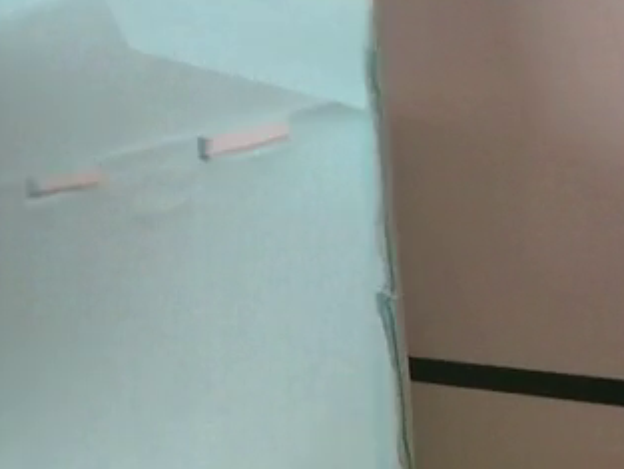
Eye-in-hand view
straight-line distance the surface at column 315, row 148 to the surface at column 210, row 232 (inches) ... 1
the surface at column 553, row 292 distance from the surface at column 407, row 0 (inches) ... 2
the surface at column 553, row 292 z-depth (inches) ... 5
camera range to the surface at column 210, row 232 (inches) ... 6
measured depth of the surface at column 407, row 0 (inches) ... 6
lens-to-surface at column 162, row 146 distance (inches) ... 6
